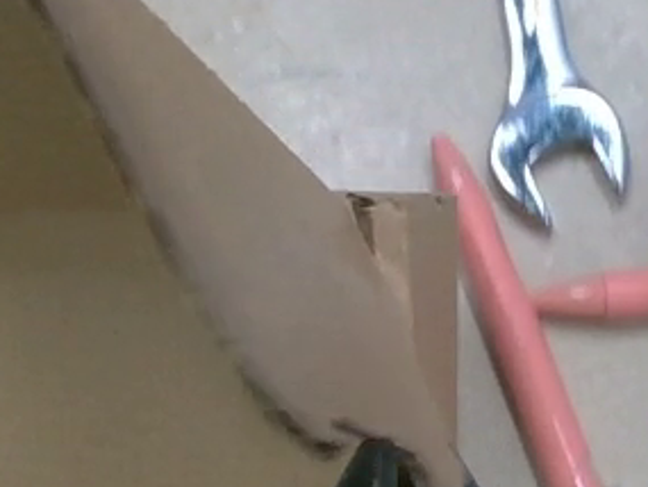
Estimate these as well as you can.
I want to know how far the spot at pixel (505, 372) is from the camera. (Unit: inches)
8.8 in
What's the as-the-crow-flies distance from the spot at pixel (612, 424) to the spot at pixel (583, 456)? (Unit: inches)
0.5 in
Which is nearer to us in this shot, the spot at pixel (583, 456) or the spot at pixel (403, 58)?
the spot at pixel (583, 456)
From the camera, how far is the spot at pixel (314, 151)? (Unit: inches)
9.9 in
